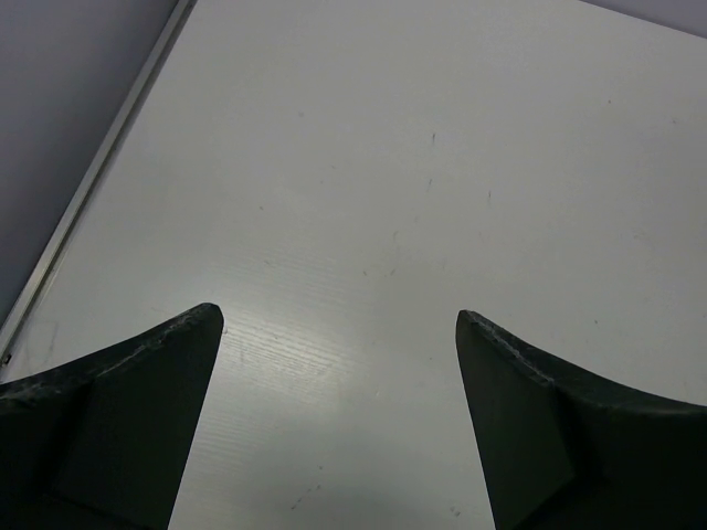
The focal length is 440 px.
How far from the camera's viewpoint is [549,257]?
43.1cm

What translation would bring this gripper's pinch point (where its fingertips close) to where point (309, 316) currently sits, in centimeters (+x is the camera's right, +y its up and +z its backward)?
(-3.3, -2.6, -24.1)

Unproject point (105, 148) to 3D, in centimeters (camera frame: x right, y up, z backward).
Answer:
(-24.5, 11.9, -42.5)

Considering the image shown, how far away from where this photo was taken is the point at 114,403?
0.09 meters

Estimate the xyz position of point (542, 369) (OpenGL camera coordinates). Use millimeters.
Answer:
(39, -21, -90)

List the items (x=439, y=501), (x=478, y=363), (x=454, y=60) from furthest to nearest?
1. (x=454, y=60)
2. (x=439, y=501)
3. (x=478, y=363)

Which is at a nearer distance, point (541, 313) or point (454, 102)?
point (541, 313)

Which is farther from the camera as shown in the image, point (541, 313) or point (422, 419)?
point (541, 313)

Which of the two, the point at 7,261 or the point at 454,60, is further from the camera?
the point at 454,60

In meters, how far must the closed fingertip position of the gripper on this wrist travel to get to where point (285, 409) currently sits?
0.24

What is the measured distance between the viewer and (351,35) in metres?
0.49

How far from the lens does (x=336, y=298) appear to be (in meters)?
0.40

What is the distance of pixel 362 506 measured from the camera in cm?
35.0

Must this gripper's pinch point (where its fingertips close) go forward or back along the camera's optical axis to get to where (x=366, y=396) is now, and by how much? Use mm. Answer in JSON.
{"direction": "forward", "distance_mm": 226}

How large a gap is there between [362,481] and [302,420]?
0.07m

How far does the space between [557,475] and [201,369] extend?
10.2 cm

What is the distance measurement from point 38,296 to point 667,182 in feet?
2.10

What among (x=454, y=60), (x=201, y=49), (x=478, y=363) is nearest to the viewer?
(x=478, y=363)

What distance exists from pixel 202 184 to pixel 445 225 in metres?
0.24

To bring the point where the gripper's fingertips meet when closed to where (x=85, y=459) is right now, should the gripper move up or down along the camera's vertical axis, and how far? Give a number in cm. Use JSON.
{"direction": "down", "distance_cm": 1.8}

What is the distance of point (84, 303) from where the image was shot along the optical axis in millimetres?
374

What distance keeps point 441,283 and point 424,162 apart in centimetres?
12.9

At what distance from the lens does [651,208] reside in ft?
1.51

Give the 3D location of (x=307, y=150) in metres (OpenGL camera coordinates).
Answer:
(-0.046, 0.120, -0.438)

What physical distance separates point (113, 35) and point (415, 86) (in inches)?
12.39

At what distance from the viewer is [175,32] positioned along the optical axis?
0.47m

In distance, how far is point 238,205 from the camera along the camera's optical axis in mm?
414
